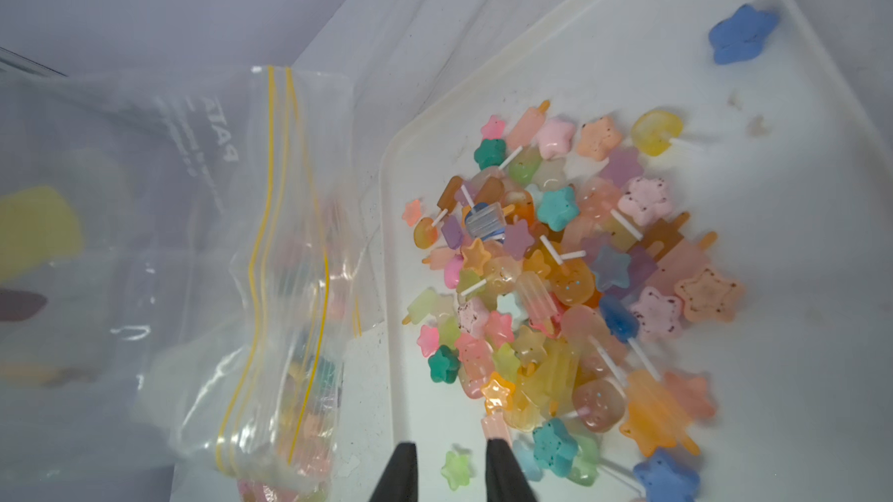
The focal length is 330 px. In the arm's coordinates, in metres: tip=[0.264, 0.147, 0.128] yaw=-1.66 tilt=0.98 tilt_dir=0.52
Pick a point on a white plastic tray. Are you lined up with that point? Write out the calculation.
White plastic tray: pixel (803, 235)
Going straight down, the gripper lands at: (580, 422)
Error right in the image: about 0.097 m
Error up in the image: about 0.074 m
Image right, in the arm's axes = (cos(yaw), sin(yaw)) = (cos(-1.66), sin(-1.66)) = (-0.089, -0.996)
Image up, in the arm's axes = (-sin(yaw), cos(yaw)) = (0.996, -0.089)
Move = error right * image right + error up * image up = 0.097 * (-0.089, -0.996) + 0.074 * (0.996, -0.089) = (0.065, -0.103) m
Goal = tip + move = (0.264, 0.147) + (0.065, -0.103) = (0.329, 0.044) m
Distance to move = sqrt(0.065^2 + (-0.103)^2) = 0.122 m
Lined up (within 0.02 m)? 0.122 >= 0.02, so no
